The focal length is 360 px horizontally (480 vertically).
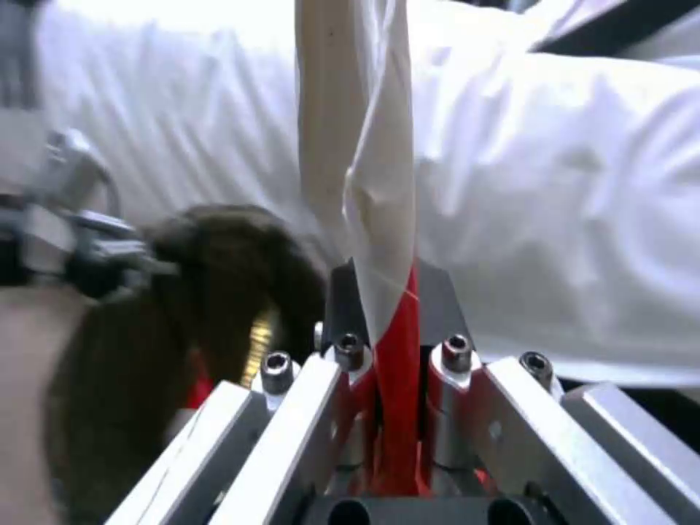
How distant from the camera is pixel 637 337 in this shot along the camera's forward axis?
0.294 metres

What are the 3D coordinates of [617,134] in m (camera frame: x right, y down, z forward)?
(0.214, -0.078, 0.286)

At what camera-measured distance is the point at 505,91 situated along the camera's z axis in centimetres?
31.8

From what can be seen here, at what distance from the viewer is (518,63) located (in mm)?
323

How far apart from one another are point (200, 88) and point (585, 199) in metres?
0.448

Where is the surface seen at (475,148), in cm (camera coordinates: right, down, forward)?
(11.0, -7.7, 31.9)

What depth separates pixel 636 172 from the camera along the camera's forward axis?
281mm

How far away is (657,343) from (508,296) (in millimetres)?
114

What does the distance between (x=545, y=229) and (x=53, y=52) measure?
31.20 inches

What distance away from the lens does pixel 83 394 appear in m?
0.321

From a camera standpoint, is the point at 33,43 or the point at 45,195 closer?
the point at 45,195

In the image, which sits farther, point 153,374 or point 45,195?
point 153,374

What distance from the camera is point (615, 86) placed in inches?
11.60

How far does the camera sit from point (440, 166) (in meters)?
0.332

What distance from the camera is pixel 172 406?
395mm

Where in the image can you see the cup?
(379,219)

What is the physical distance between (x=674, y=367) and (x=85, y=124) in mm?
813

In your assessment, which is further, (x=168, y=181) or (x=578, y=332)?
(x=168, y=181)
